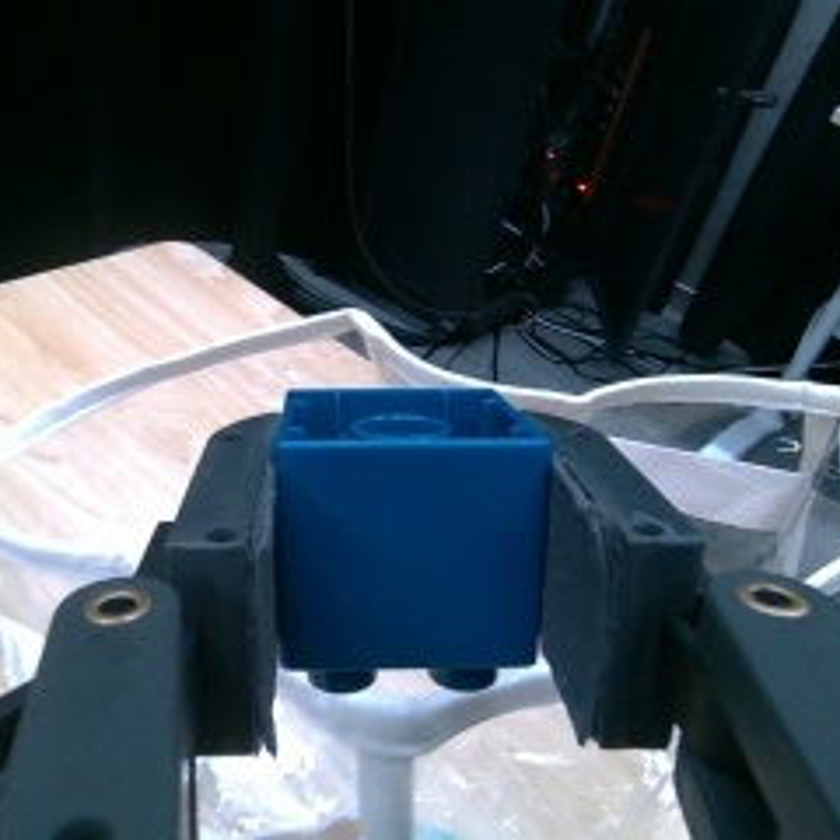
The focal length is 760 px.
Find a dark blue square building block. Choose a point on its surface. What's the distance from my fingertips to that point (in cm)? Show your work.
Where the fingertips would meet: pixel (398, 464), depth ≈ 11.2 cm
Dark blue square building block: pixel (414, 463), depth ≈ 8.9 cm
Ahead = object depth - fingertip depth = 8.9 - 11.2 = -2.3 cm
Right of the fingertips ≈ 0.0 cm
Down from the fingertips ≈ -0.1 cm
Total distance = √(ahead² + right² + down²) = √((-2.3)² + 0.0² + (-0.1)²) = 2.3 cm
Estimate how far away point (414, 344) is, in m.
1.847
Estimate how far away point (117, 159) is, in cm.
152.4
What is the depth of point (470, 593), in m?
0.092
